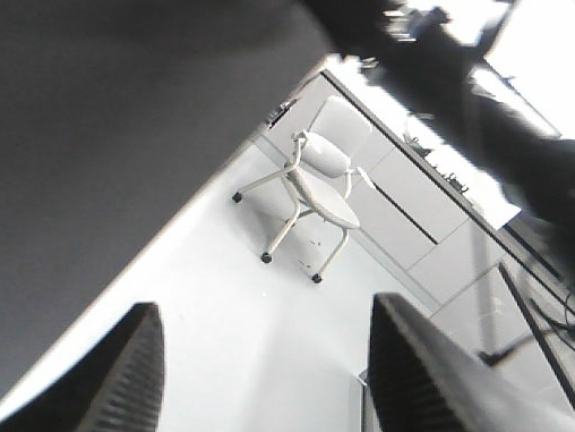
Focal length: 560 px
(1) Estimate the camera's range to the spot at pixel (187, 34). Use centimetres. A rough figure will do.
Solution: 43 cm.
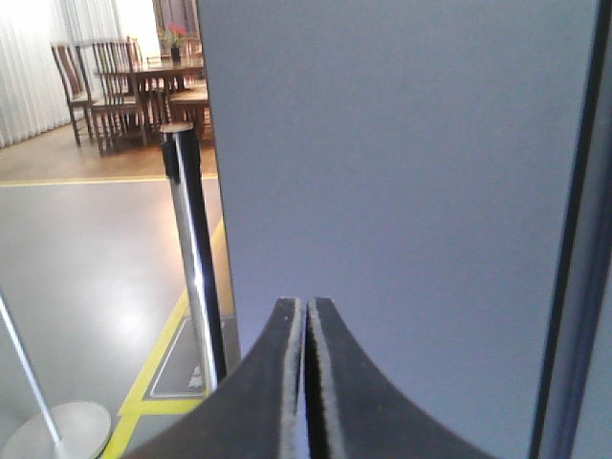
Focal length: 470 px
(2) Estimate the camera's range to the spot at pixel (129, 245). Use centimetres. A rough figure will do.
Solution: 251 cm.
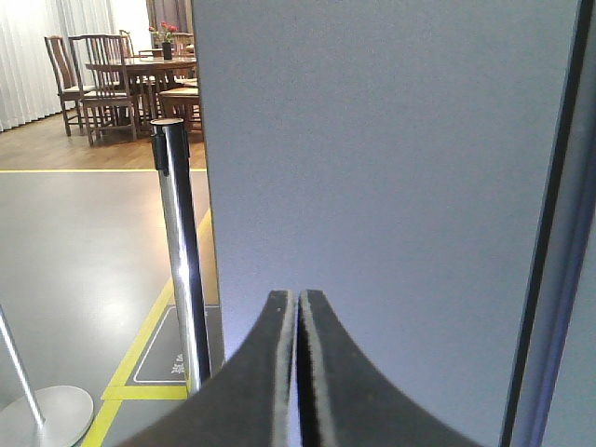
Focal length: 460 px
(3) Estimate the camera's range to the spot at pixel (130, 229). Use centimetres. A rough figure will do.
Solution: 254 cm.
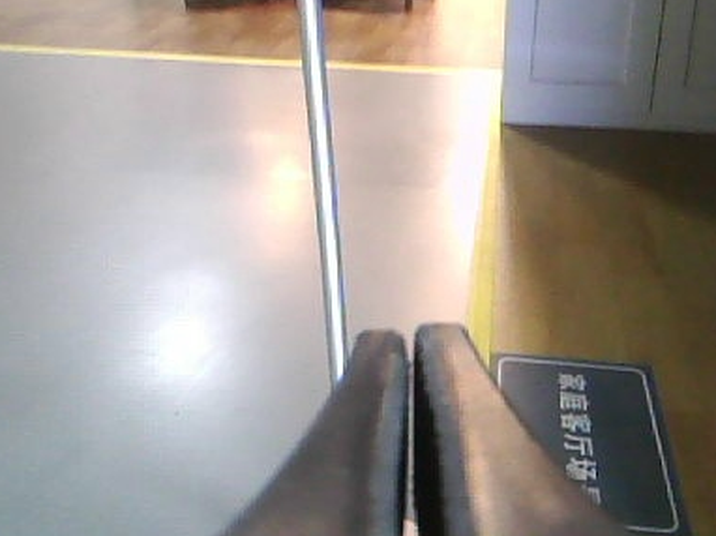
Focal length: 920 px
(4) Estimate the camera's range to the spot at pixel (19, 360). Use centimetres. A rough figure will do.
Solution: 180 cm.
